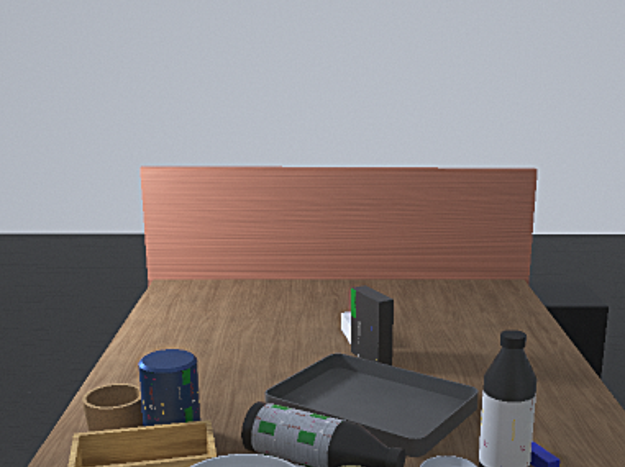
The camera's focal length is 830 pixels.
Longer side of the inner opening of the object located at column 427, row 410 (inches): 9.9
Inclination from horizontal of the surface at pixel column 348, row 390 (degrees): 0
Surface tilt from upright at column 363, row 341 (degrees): 0
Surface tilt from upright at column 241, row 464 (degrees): 6
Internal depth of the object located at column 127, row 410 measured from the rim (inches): 1.5
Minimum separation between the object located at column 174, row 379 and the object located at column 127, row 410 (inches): 0.5
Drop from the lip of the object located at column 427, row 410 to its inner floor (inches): 0.9
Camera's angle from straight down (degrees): 76
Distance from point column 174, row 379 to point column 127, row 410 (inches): 3.9
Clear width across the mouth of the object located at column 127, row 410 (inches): 2.8
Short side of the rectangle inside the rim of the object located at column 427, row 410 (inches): 7.3
